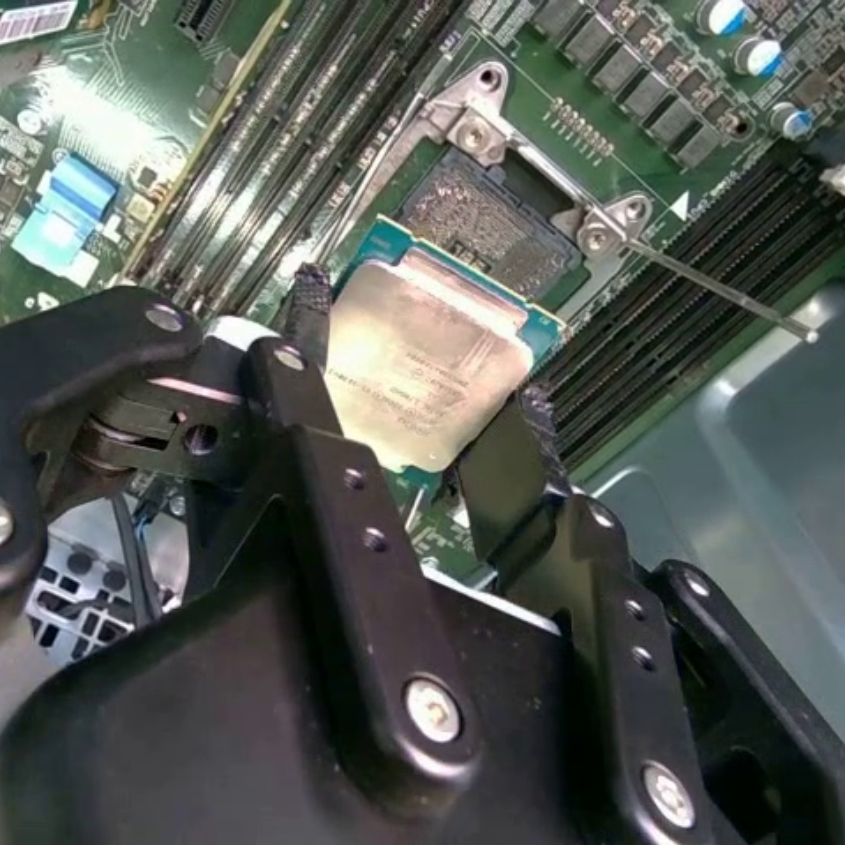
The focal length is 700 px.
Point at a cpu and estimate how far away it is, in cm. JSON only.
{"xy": [420, 362], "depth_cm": 14.3}
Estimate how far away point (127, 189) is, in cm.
20.1
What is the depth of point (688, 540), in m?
0.205
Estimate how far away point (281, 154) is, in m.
0.191
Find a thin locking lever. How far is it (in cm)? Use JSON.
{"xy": [722, 288], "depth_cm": 20.2}
